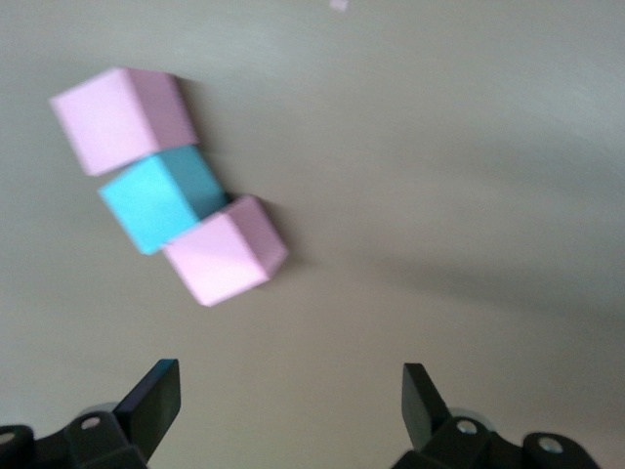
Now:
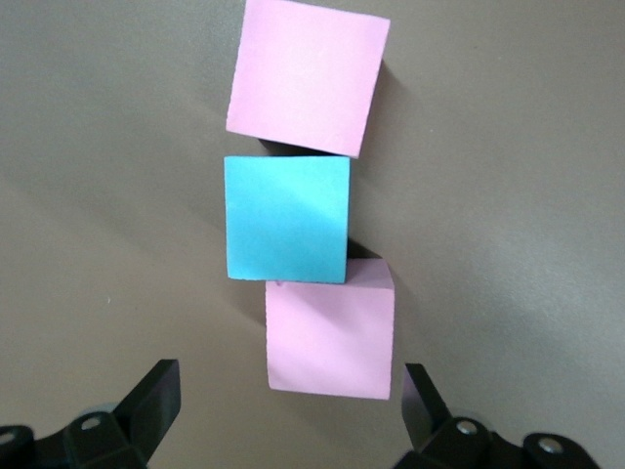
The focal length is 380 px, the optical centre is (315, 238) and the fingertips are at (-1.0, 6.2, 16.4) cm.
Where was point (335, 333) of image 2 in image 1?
[214, 256]
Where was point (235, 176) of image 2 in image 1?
[110, 198]
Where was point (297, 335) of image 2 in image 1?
[199, 267]
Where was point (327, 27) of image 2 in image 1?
[99, 91]
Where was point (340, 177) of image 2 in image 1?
[157, 167]
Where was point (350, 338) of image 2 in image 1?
[222, 254]
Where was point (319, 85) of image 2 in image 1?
[115, 124]
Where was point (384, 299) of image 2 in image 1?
[221, 222]
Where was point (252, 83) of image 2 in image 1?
[81, 144]
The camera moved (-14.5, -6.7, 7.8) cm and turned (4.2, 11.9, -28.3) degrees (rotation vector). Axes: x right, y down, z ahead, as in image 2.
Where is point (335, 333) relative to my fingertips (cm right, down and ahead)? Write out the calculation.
Same point in image 1: (214, 256)
Lens distortion: small
Corrected for the turn = (214, 256) rotated by (-4.2, -11.9, 28.3) degrees = (123, 211)
Shift in x = 123 - 335 = -212 px
Pixels from centre = 123 - 315 = -192 px
Depth = (focal length · move right - pixels from centre · move ahead) / shift = (380 · (-14.5) - (-192) · 7.8) / (-212) = (-5510 - (-1497.6)) / (-212) = -4012.4 / (-212) = 18.9 cm
Right of the camera = (x - centre x) · depth / focal length = (335 - 315) · 18.9 / 380 = 1.0 cm
Down from the camera = (y - centre y) · depth / focal length = (333 - 238) · 18.9 / 380 = 4.7 cm
From the fingertips = (right, down, depth) - fingertips = (1.0, 4.7, 18.9) - (-1.0, 6.2, 16.4) = (2.0, -1.5, 2.5) cm
Between the fingers? no
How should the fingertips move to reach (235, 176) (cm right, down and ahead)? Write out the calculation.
Same point in image 1: (110, 198)
Lens distortion: small
Corrected for the turn = (110, 198) rotated by (-4.2, -11.9, 28.3) degrees = (46, 97)
Shift in x = 46 - 235 = -189 px
Pixels from centre = 46 - 315 = -269 px
Depth = (focal length · move right - pixels from centre · move ahead) / shift = (380 · (-14.5) - (-269) · 7.8) / (-189) = (-5510 - (-2098.2)) / (-189) = -3411.8 / (-189) = 18.1 cm
Right of the camera = (x - centre x) · depth / focal length = (235 - 315) · 18.1 / 380 = -3.8 cm
Down from the camera = (y - centre y) · depth / focal length = (176 - 238) · 18.1 / 380 = -3.0 cm
From the fingertips = (right, down, depth) - fingertips = (-3.8, -3.0, 18.1) - (-1.0, 6.2, 16.4) = (-2.8, -9.2, 1.7) cm
Between the fingers? no
